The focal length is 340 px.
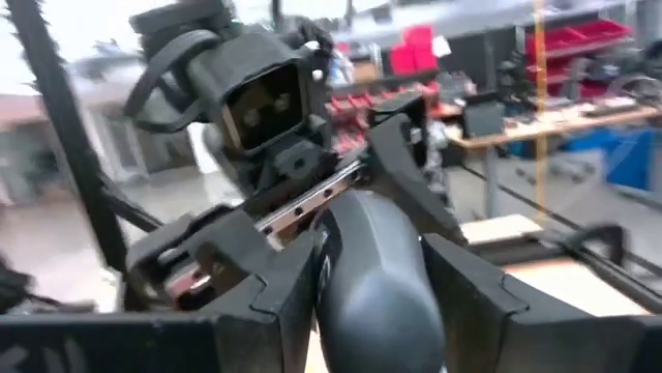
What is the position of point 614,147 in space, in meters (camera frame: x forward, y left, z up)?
(2.549, -2.185, 0.312)

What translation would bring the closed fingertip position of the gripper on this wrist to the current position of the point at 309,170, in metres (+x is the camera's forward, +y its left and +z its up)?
(0.077, 0.023, 0.028)

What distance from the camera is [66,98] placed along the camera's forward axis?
470 millimetres

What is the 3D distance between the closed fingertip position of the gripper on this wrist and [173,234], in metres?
0.10

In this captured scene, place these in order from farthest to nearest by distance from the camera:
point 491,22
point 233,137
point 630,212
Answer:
point 491,22 → point 630,212 → point 233,137

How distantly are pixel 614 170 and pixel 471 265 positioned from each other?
3.29 m

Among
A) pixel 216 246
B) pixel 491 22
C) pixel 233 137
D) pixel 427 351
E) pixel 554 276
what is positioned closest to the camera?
pixel 427 351

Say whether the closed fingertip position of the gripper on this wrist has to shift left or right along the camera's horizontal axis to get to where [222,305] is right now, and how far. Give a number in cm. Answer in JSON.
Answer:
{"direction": "left", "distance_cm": 3.1}

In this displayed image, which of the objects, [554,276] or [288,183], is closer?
[288,183]

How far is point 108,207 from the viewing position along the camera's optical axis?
1.688 ft

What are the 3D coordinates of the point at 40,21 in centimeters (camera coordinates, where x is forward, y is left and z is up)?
(44.5, 39.3, 22.4)

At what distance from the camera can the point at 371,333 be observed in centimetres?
6.9

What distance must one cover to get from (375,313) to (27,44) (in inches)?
23.39

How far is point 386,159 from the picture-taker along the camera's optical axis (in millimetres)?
168

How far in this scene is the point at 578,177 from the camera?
8.848 feet

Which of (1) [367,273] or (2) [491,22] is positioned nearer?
(1) [367,273]

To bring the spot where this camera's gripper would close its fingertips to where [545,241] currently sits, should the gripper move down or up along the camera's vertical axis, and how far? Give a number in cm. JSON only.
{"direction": "down", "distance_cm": 5.8}

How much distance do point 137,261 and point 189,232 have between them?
26 mm

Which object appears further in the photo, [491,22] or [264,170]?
[491,22]

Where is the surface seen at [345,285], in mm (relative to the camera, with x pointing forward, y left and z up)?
(78, -3, -23)

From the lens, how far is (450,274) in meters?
0.08

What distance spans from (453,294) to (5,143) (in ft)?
16.84

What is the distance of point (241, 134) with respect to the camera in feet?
0.57

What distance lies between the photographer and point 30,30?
439 millimetres

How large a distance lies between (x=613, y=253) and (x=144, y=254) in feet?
1.75

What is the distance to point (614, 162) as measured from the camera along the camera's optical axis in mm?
2555

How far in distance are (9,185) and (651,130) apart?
608.3 centimetres
